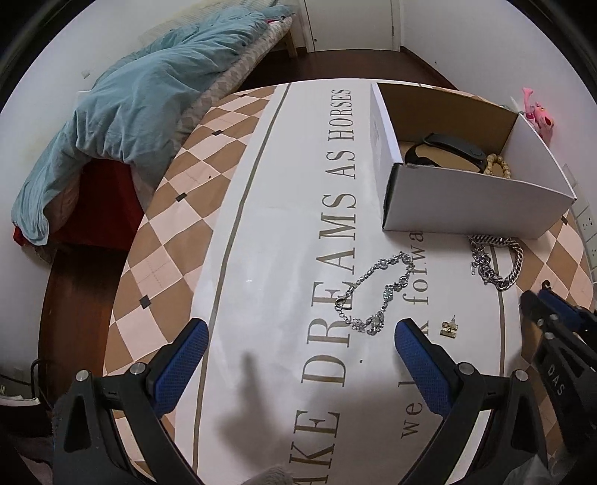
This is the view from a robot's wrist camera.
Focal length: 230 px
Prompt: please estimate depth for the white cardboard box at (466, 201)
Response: 120 mm

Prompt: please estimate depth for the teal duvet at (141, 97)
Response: 231 mm

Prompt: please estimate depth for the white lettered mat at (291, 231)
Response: 184 mm

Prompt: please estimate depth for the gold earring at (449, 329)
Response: 128 mm

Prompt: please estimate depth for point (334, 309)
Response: 151 mm

